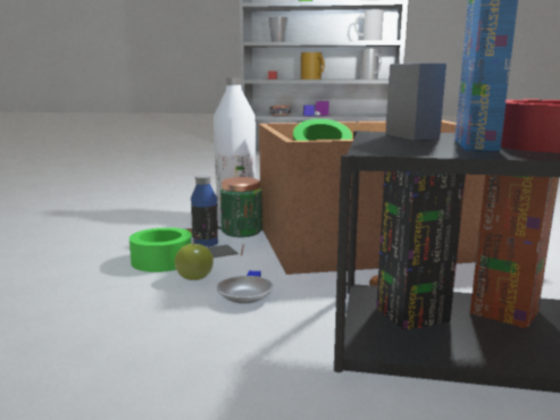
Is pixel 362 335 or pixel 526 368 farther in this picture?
pixel 362 335

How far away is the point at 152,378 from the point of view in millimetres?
592

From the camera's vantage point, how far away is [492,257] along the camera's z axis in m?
0.690

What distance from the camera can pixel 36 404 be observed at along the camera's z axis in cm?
54.3

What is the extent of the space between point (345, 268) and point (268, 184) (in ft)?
1.599

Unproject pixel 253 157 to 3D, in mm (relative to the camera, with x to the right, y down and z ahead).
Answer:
(-56, -114, 1174)

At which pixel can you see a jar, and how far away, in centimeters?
(241, 207), 107.9 centimeters

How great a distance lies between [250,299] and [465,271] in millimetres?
386

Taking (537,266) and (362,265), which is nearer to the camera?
(537,266)

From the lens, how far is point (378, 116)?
7.008ft

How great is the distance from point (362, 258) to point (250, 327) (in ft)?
0.926

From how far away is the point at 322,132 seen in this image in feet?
3.533

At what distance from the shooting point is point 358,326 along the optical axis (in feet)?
2.249

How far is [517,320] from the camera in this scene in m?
0.686

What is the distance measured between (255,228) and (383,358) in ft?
1.759

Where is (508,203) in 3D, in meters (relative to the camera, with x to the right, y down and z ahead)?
(0.278, -0.007, 0.666)

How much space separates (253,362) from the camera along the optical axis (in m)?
0.627

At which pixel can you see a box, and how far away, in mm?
(419,246), 653 mm

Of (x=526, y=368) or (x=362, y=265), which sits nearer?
(x=526, y=368)
